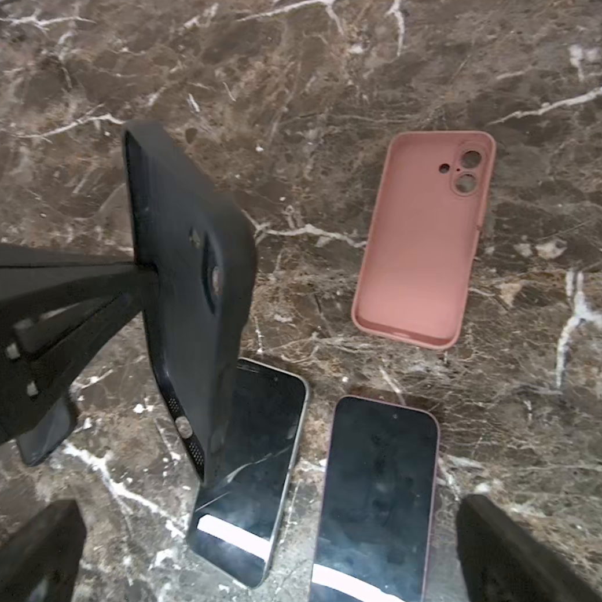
Query: If I want to set a napkin beside the silver-edged phone at column 255, row 433 on the side away from the pink-edged phone at column 375, row 517, which side of the silver-edged phone at column 255, row 433 is that in the image, right or left?
Result: left
Query: Seen from the camera, does reaching the silver-edged phone at column 255, row 433 from its right put the hand between the pink-edged phone at column 375, row 517 and the silver-edged phone at column 255, row 433?
Result: yes
